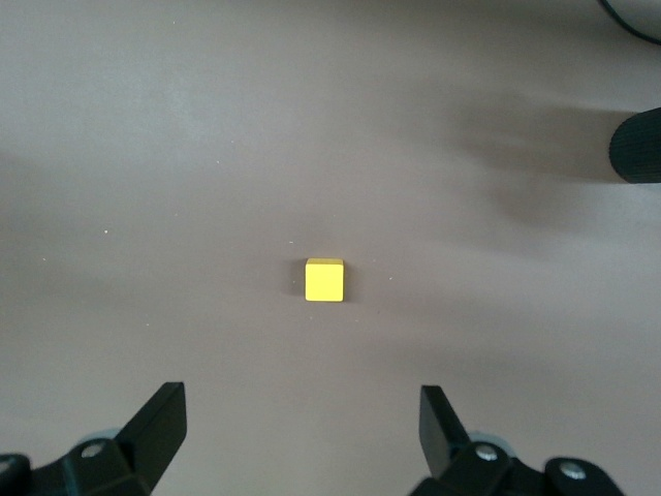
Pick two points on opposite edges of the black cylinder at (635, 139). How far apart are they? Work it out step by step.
Actual size ≈ 8.5 cm
Endpoints: (635, 116), (635, 182)
Size in pixels = 182 − 116 = 66 px
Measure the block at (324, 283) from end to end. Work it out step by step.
Actual size ≈ 5.6 cm
Endpoints: (324, 258), (324, 301)
Size in pixels = 301 − 258 = 43 px
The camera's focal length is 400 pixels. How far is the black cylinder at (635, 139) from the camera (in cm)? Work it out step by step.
Distance from the camera = focal length × actual size / size in pixels = 400 × 8.5 / 66 = 51.5 cm
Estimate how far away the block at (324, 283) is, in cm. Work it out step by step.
Distance from the camera = focal length × actual size / size in pixels = 400 × 5.6 / 43 = 52.1 cm
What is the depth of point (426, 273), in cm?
57.5
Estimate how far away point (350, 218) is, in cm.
56.5
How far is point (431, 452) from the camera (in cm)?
13.2
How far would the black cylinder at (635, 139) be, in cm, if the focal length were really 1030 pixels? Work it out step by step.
Distance from the camera = focal length × actual size / size in pixels = 1030 × 8.5 / 66 = 132.7 cm
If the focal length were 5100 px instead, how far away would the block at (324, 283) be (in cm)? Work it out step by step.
Distance from the camera = focal length × actual size / size in pixels = 5100 × 5.6 / 43 = 664.2 cm
